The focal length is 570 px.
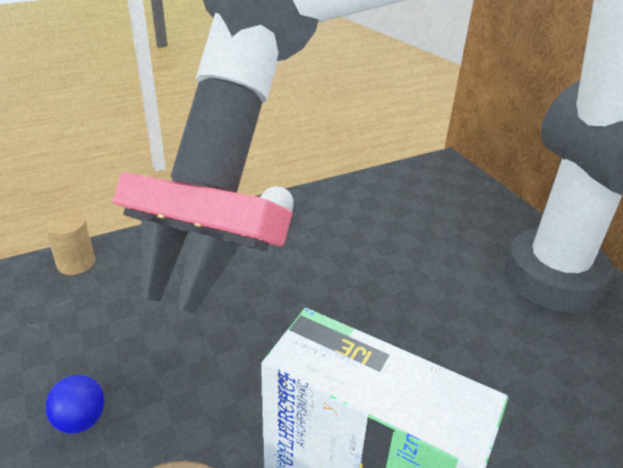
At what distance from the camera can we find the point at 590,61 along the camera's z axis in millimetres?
413

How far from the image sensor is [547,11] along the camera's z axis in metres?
0.57

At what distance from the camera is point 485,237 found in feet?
2.00

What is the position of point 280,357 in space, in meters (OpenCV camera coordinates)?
(-0.013, 0.052, 0.245)

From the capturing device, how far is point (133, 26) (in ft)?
6.51

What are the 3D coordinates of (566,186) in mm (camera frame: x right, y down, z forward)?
(211, -40, 479)

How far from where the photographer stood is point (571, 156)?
46.0 cm

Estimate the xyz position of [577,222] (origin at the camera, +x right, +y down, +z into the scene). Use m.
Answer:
(0.222, -0.010, 0.487)

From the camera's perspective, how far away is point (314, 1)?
0.38m

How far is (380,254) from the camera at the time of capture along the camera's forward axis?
582 millimetres

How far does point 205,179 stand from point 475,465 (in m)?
0.23

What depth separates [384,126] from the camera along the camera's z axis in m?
2.73

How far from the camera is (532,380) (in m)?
0.47
